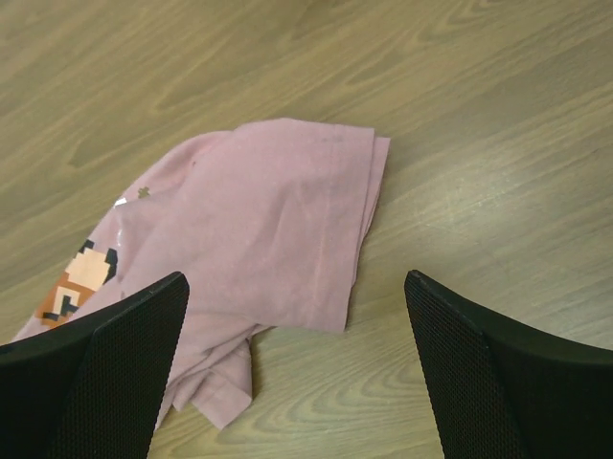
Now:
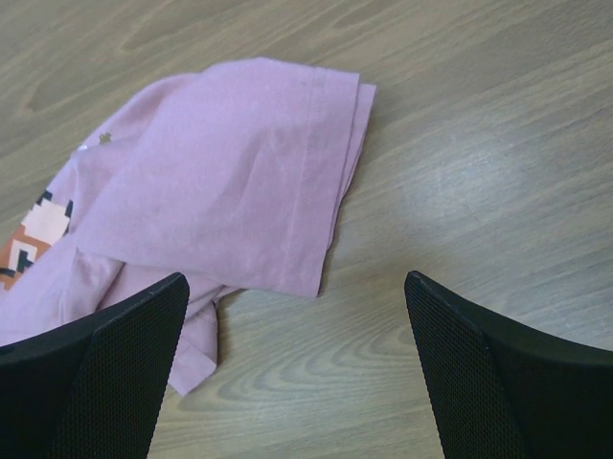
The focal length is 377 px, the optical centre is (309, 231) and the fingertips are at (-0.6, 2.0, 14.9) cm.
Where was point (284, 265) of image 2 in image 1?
[313, 303]
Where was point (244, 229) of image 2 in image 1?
[276, 272]
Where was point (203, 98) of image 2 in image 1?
[234, 156]
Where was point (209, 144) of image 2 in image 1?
[241, 197]
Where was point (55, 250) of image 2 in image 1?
[99, 295]
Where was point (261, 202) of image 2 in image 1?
[289, 247]
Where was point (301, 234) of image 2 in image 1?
[327, 274]
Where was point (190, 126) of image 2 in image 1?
[223, 181]
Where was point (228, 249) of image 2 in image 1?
[261, 290]
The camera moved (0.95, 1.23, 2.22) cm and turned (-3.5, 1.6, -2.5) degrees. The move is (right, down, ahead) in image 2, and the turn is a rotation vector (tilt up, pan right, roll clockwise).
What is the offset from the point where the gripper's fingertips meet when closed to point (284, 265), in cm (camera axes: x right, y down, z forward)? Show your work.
Same point in image 1: (313, 303)
Lens distortion: small
Corrected for the turn = (313, 303) rotated by (3.5, -1.6, 2.5) degrees = (300, 279)
Shift in x = 300 - 284 = 16 px
Pixels from centre = 300 - 309 = -9 px
Depth = (focal length * move right - pixels from centre * move ahead) / shift = (377 * 0.95 - (-9) * 2.22) / 16 = (358.15 - (-19.98)) / 16 = 378.13 / 16 = 23.6 cm
Right of the camera = (x - centre x) * depth / focal length = (284 - 309) * 23.6 / 377 = -1.6 cm
Down from the camera = (y - centre y) * depth / focal length = (265 - 231) * 23.6 / 377 = 2.1 cm
From the fingertips = (right, down, depth) - fingertips = (-1.6, 2.1, 23.6) - (-0.6, 2.0, 14.9) = (-1.0, 0.1, 8.7) cm
Between the fingers? no
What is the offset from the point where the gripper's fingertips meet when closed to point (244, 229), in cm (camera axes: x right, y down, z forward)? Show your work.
Same point in image 1: (276, 272)
Lens distortion: small
Corrected for the turn = (276, 272) rotated by (3.5, -1.6, 2.5) degrees = (264, 247)
Shift in x = 264 - 244 = 20 px
Pixels from centre = 264 - 309 = -45 px
Depth = (focal length * move right - pixels from centre * move ahead) / shift = (377 * 0.95 - (-45) * 2.22) / 20 = (358.15 - (-99.9)) / 20 = 458.05 / 20 = 22.9 cm
Right of the camera = (x - centre x) * depth / focal length = (244 - 309) * 22.9 / 377 = -3.9 cm
Down from the camera = (y - centre y) * depth / focal length = (229 - 231) * 22.9 / 377 = -0.1 cm
From the fingertips = (right, down, depth) - fingertips = (-3.9, -0.1, 22.9) - (-0.6, 2.0, 14.9) = (-3.3, -2.1, 8.0) cm
Between the fingers? no
